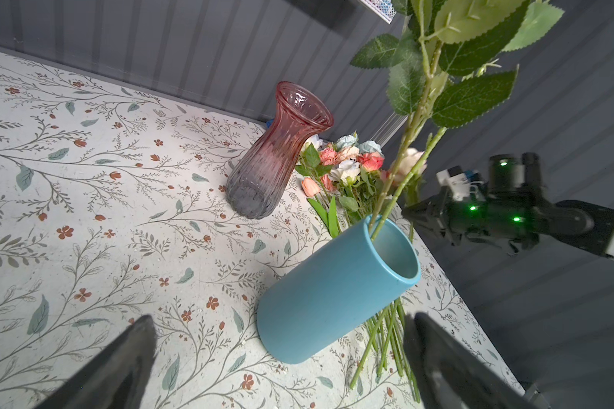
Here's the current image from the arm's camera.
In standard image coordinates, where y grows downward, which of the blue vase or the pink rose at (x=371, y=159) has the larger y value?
The blue vase.

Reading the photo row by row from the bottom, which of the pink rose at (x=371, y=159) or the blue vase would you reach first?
The blue vase.

